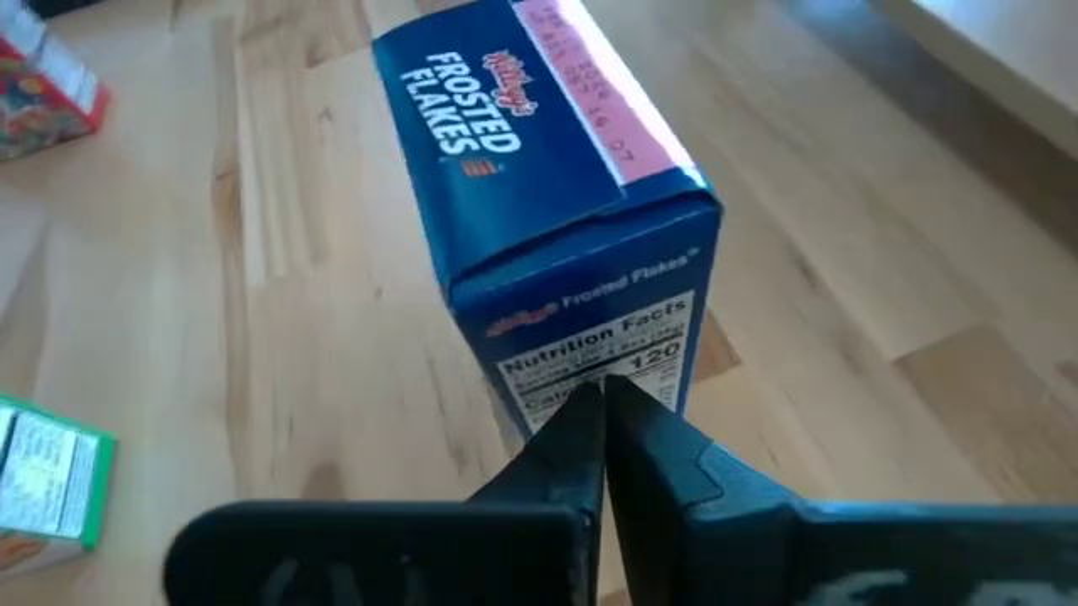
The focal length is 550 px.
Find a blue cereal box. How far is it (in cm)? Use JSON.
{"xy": [570, 207], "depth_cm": 8.1}
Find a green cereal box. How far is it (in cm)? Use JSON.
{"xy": [58, 453], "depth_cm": 18.3}
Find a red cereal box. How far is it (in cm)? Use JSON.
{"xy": [54, 95], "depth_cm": 30.0}
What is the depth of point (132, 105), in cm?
33.4
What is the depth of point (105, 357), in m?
0.233
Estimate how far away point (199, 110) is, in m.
0.320
